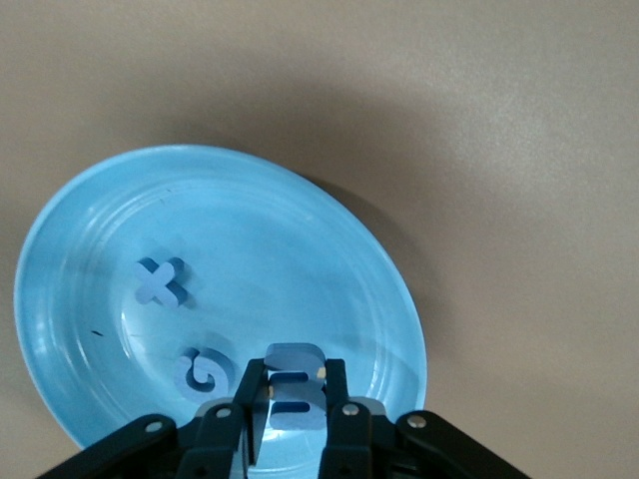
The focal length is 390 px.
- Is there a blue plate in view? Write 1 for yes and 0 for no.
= 1
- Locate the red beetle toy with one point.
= Can't see any red beetle toy.
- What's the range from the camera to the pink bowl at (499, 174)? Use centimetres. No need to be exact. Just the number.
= Not in the image.
